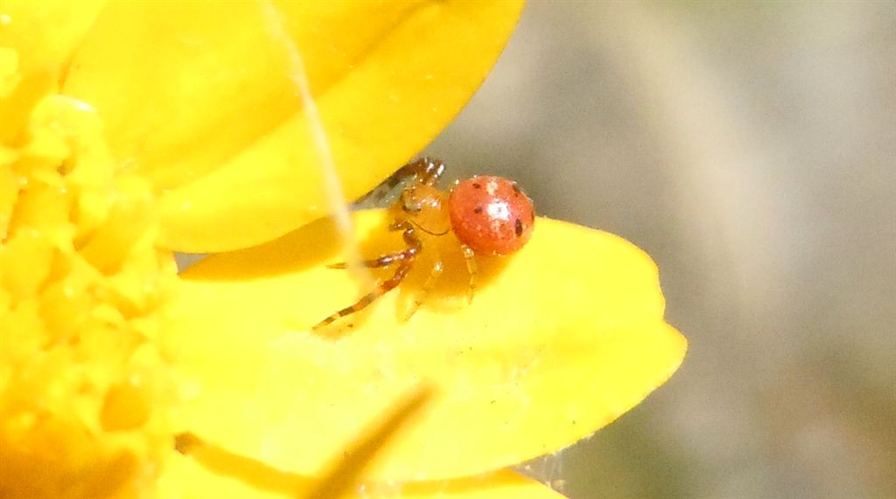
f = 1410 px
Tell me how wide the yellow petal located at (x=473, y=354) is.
Somewhere near 0.7 cm.
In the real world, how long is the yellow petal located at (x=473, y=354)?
1.3 cm end to end.
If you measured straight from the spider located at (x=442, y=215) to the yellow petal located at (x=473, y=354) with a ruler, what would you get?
It's about 0.5 cm.
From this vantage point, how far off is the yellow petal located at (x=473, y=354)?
Roughly 3.7 cm.
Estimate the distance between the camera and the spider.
4.0 cm from the camera.
